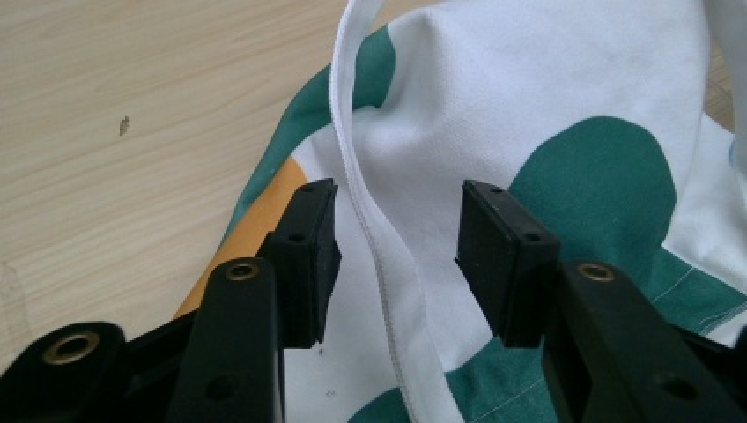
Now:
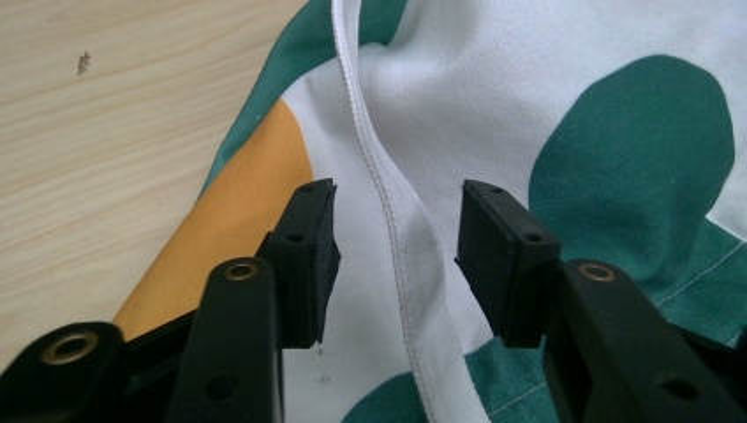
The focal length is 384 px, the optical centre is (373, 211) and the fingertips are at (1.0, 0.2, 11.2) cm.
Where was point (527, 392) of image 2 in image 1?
[504, 402]
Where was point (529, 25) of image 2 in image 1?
[486, 100]
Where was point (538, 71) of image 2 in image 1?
[495, 136]
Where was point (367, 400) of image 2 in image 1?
[366, 410]
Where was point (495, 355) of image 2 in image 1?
[476, 371]
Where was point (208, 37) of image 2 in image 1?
[229, 98]
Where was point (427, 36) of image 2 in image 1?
[408, 106]
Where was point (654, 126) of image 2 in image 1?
[596, 174]
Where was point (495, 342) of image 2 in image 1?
[477, 358]
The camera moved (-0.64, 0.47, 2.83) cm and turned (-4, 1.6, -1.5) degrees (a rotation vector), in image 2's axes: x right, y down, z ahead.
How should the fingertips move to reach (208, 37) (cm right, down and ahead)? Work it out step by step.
Same point in image 1: (229, 98)
Lens distortion: small
Corrected for the turn = (229, 98) rotated by (4, -1.6, 1.5) degrees = (216, 63)
Parallax in y = 63 − 37 = 26 px
Pixels from centre = 63 − 211 = -148 px
Depth = (focal length × move down − pixels from centre × move ahead) ÷ parallax = (384 × 0.47 − (-148) × 2.83) ÷ 26 = (180.48 − (-418.84)) ÷ 26 = 599.32 ÷ 26 = 23.1 cm
Right of the camera = (x − centre x) × depth ÷ focal length = (208 − 373) × 23.1 ÷ 384 = -9.9 cm
Down from the camera = (y − centre y) × depth ÷ focal length = (37 − 211) × 23.1 ÷ 384 = -10.5 cm
Offset = (right, down, depth) − fingertips = (-9.9, -10.5, 23.1) − (1.0, 0.2, 11.2) = (-10.9, -10.7, 11.9) cm
Between the fingers? no
